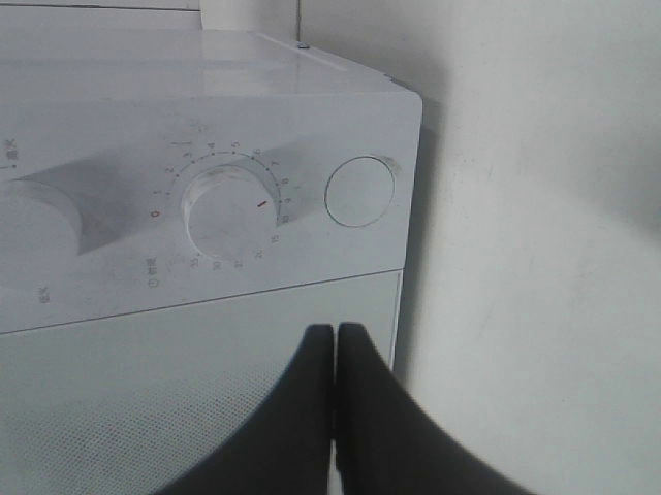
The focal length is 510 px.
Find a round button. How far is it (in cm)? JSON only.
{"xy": [362, 186], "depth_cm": 24.2}
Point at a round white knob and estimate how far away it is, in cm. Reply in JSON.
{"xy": [230, 210], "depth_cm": 20.6}
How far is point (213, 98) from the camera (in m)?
0.20
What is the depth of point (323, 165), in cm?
23.1
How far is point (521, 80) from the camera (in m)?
0.20
